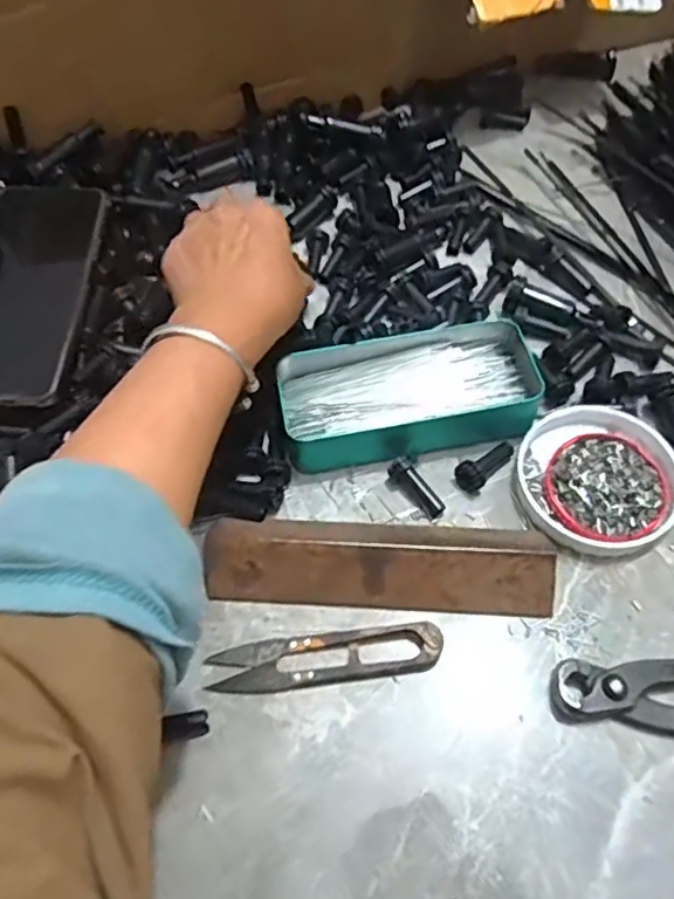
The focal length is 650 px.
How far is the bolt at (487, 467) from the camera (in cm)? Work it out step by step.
Opposite edges: (506, 441), (459, 489)
Real size ≈ 3.9 cm
Size in pixels = √((506 − 459)² + (489 − 441)²) = 67 px
Depth = focal length × real size / size in pixels = 650 × 3.9 / 67 = 37.8 cm
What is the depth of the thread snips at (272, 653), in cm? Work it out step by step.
Opposite edges: (206, 665), (441, 632)
Real size ≈ 12.0 cm
Size in pixels = √((441 − 206)² + (665 − 632)²) = 237 px
Depth = focal length × real size / size in pixels = 650 × 12.0 / 237 = 32.9 cm
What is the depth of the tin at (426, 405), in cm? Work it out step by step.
Opposite edges: (281, 415), (540, 371)
Real size ≈ 15.9 cm
Size in pixels = √((540 − 281)² + (415 − 371)²) = 263 px
Depth = focal length × real size / size in pixels = 650 × 15.9 / 263 = 39.3 cm
